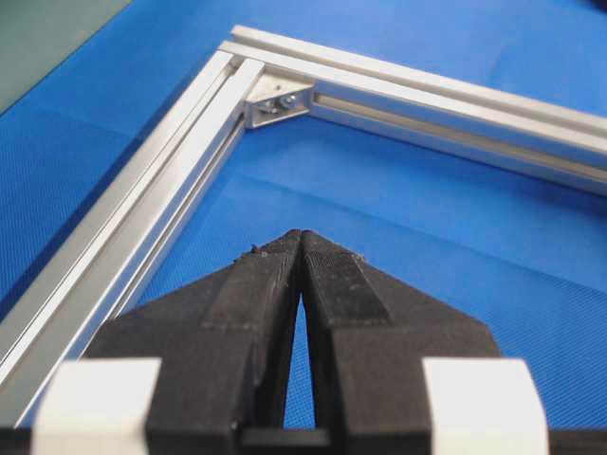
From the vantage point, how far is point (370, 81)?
0.324 metres

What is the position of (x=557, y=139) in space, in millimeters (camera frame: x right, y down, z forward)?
(133, -42, 303)

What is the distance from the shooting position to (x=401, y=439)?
0.064m

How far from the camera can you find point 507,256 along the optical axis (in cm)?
28.3

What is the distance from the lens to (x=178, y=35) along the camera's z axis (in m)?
0.384

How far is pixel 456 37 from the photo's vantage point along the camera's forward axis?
0.404 metres

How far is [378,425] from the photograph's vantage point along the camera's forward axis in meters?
0.065

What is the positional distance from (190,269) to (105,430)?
202 millimetres

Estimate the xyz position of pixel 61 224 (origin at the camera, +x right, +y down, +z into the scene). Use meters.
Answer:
(-0.107, 0.000, 0.278)

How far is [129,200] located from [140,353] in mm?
197

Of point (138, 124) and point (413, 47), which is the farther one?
point (413, 47)

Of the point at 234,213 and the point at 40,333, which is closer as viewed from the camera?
the point at 40,333

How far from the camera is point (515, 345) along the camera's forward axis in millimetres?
252

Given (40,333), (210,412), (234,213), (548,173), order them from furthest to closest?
(548,173) > (234,213) > (40,333) > (210,412)

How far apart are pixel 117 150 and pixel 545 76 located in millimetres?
267

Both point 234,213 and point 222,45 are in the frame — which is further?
point 222,45

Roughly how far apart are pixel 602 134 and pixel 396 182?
0.361 ft

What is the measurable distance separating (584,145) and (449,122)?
0.221 ft

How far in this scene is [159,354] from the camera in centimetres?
7.6

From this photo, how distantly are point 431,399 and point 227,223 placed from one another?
0.223 metres

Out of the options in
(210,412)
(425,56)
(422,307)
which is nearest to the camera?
(210,412)

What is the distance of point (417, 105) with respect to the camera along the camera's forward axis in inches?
12.38

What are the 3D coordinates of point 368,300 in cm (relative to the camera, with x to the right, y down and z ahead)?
(1.2, 1.2, 9.4)
